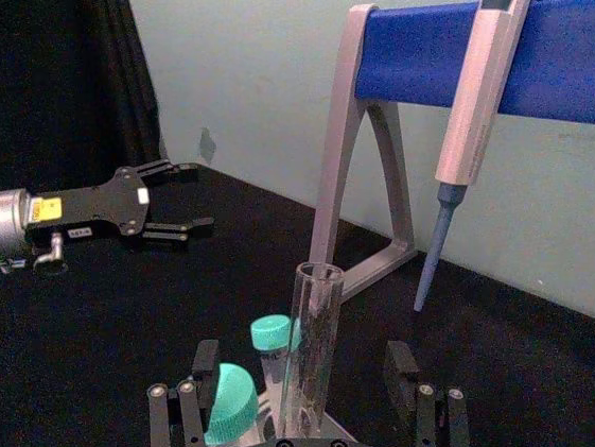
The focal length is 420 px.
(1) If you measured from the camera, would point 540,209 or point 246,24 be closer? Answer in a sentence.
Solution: Of point 540,209 and point 246,24, the camera is closer to point 540,209.
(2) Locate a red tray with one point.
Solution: I don't see a red tray.
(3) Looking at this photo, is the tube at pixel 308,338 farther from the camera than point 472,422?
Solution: no
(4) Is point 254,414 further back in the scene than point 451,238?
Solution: no
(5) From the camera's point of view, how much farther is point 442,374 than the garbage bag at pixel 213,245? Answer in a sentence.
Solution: I don't see the garbage bag anywhere in the frame.
